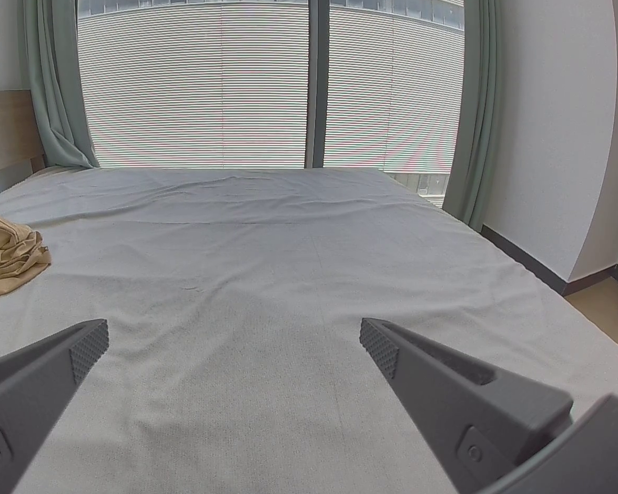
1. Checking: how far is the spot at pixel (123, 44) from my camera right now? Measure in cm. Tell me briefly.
Approximately 93.7 cm.
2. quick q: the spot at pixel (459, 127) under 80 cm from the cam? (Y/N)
N
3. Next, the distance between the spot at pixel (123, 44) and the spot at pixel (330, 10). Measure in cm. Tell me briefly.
Approximately 113.9 cm.
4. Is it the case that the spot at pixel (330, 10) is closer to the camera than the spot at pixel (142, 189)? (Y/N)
N
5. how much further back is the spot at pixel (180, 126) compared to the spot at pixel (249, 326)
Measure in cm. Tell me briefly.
80.5 cm, approximately.
